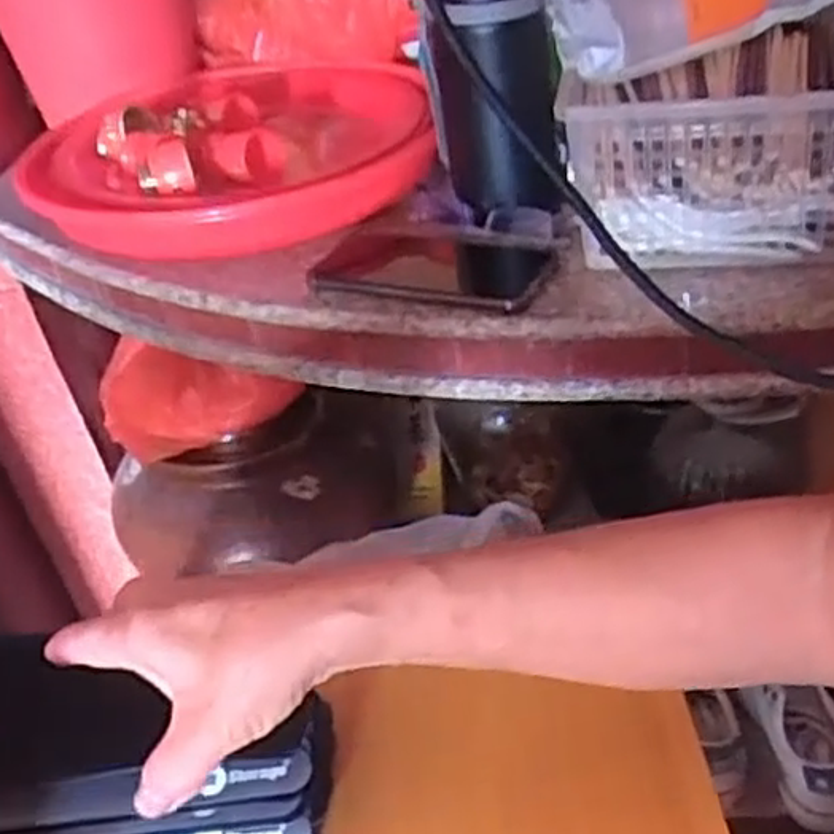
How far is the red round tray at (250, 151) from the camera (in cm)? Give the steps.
Edge pixels: (15, 190), (434, 131)
Physical size: about 36.9 cm
Size in the image = sqrt((434 - 15)^2 + (190 - 131)^2) = 423 px
Focal length: about 1010 px
Distance = focal length * physical size / size in the image = 1010 * 36.9 / 423 = 88.1 cm
